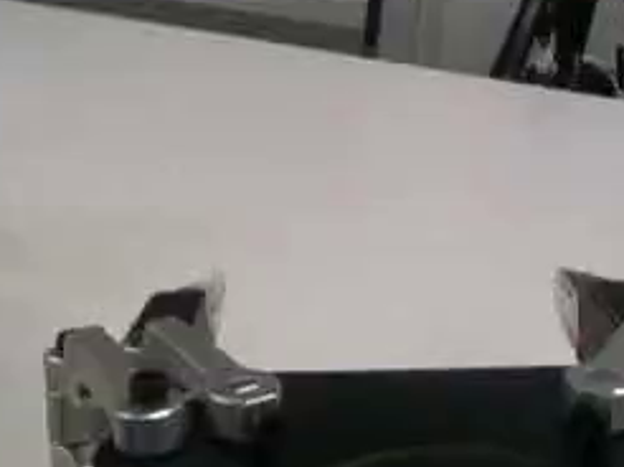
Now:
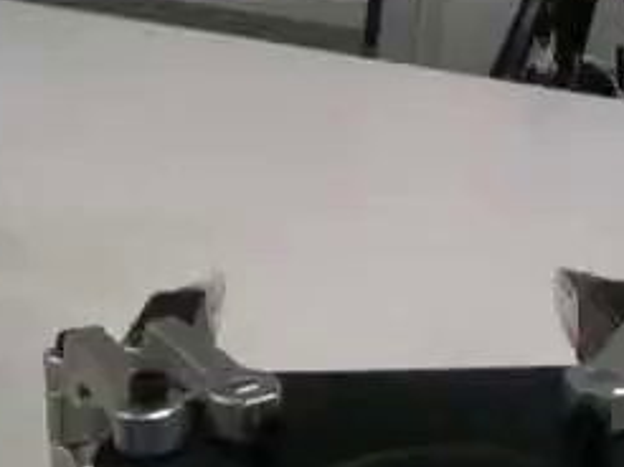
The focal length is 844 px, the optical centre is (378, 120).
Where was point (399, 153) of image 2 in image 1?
[401, 155]
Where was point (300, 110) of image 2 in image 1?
[302, 112]
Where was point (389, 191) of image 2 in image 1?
[391, 194]
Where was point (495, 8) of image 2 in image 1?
[495, 8]
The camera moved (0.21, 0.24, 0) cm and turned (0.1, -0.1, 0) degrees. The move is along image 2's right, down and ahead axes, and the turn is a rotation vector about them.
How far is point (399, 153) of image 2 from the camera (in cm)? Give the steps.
Match in image 1: (401, 155)
Lens distortion: small
With the camera's turn undone = (401, 155) rotated by (-0.1, 0.1, 0) degrees = (402, 156)
Shift in x = 402 - 399 = 3 px, too small to triangulate
Depth ≈ 60.7 cm
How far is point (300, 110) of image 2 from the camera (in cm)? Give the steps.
Match in image 1: (302, 112)
Lens distortion: small
With the camera's turn undone = (302, 112) rotated by (-0.1, 0.1, 0) degrees = (303, 113)
Shift in x = 303 - 300 = 3 px, too small to triangulate
Depth ≈ 67.1 cm
